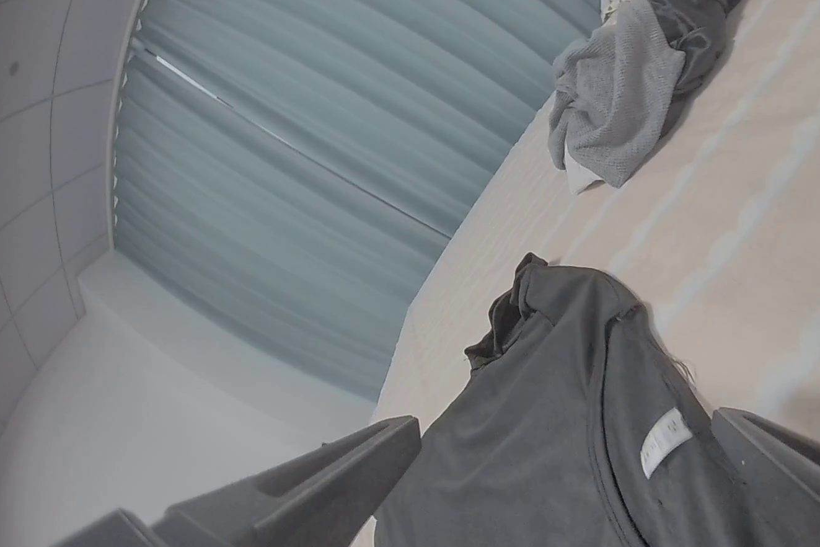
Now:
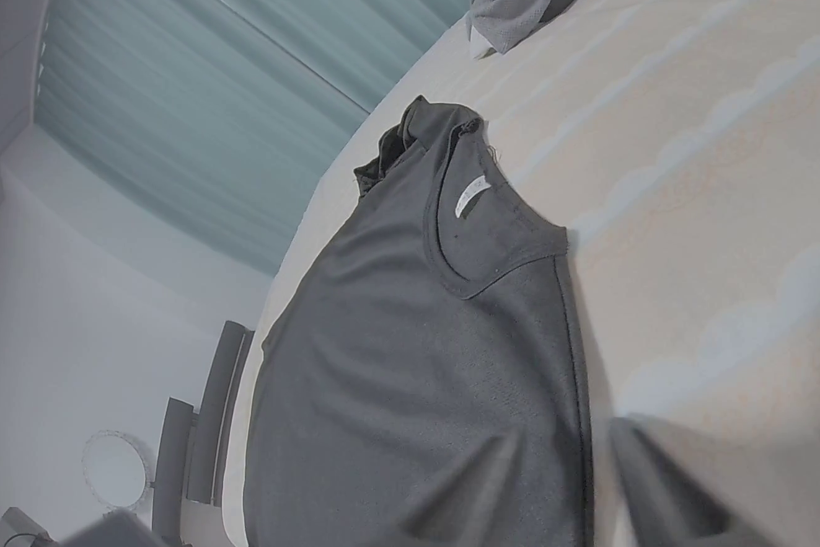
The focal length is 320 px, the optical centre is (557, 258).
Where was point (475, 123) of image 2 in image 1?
[632, 308]
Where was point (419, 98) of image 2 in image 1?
[531, 258]
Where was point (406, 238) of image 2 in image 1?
[571, 474]
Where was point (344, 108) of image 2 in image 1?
[423, 234]
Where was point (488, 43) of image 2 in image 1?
[595, 175]
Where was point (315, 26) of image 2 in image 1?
[384, 160]
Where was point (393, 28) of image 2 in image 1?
[459, 152]
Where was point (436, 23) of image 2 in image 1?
[499, 141]
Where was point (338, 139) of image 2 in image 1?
[422, 263]
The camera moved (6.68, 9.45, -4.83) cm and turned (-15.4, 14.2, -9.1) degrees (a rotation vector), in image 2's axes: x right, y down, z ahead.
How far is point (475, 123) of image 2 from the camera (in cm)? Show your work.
In image 1: (632, 308)
Lens distortion: too large to triangulate
Estimated depth ≈ 25.6 cm
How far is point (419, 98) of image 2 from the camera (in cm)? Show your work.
In image 1: (531, 258)
Lens distortion: too large to triangulate
Estimated depth ≈ 34.1 cm
